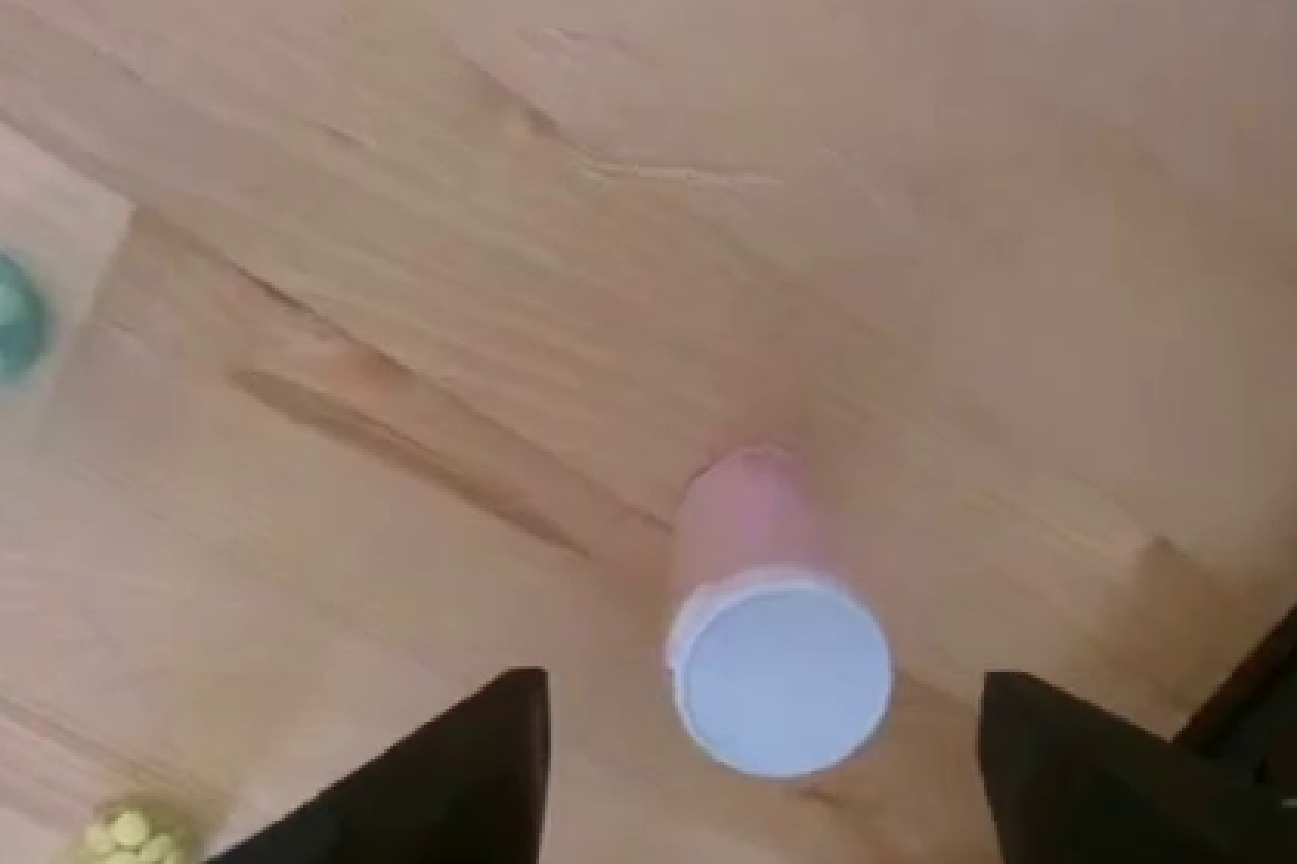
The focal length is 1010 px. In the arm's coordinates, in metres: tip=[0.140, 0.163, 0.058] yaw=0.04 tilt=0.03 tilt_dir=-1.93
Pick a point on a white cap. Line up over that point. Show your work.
White cap: pixel (781, 658)
Spot straight below the gripper: (770, 650)
Error right in the image: about 0.001 m
Error up in the image: about -0.001 m
Image right, in the arm's axes = (cos(yaw), sin(yaw)) = (cos(0.04), sin(0.04)) = (0.999, 0.040)
Image up, in the arm's axes = (-sin(yaw), cos(yaw)) = (-0.040, 0.999)
Move = error right * image right + error up * image up = 0.001 * (0.999, 0.040) + (-0.001) * (-0.040, 0.999) = (0.001, -0.001) m
Target = tip + move = (0.140, 0.163) + (0.001, -0.001) = (0.141, 0.162) m
Distance to move = sqrt(0.001^2 + (-0.001)^2) = 0.001 m
Lined up before the move (within 0.02 m)? 0.001 < 0.02, so yes
